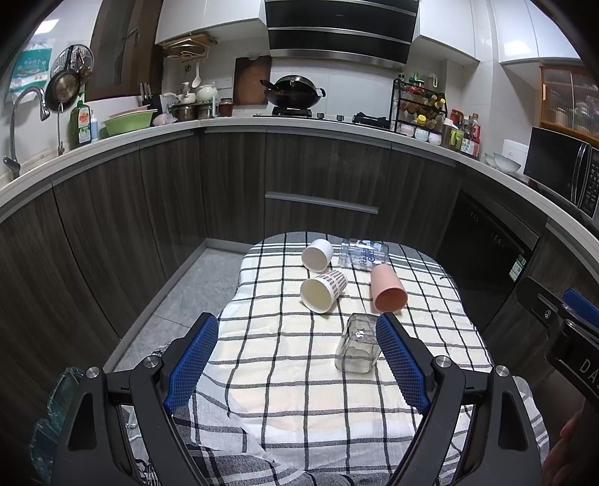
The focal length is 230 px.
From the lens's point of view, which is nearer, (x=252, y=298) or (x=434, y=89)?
(x=252, y=298)

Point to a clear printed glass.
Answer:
(364,254)

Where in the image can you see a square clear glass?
(356, 343)

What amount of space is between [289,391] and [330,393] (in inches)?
2.54

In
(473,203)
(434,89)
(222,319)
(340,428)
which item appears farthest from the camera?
(434,89)

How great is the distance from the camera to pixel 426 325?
431 millimetres

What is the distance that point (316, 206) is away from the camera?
3.823ft

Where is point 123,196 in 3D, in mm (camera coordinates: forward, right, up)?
(649, -635, 208)

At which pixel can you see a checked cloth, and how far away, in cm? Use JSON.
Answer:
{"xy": [284, 359], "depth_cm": 35.7}

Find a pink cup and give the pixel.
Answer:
(387, 289)

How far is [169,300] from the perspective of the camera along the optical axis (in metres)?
1.058

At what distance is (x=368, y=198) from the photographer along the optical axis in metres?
1.094

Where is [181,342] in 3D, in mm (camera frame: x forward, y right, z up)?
(81, -48, -37)

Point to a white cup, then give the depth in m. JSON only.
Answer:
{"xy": [317, 255], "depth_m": 0.544}

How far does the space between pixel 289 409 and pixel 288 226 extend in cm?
104.9

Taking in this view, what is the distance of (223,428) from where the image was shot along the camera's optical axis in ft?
0.780

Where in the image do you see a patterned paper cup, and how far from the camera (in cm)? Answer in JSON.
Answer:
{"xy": [322, 291], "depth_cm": 42.8}

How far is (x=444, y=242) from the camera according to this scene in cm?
105.3

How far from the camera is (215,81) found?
4.276ft

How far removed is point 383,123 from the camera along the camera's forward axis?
1.041m

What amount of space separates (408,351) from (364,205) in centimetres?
111.8

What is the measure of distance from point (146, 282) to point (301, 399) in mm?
900
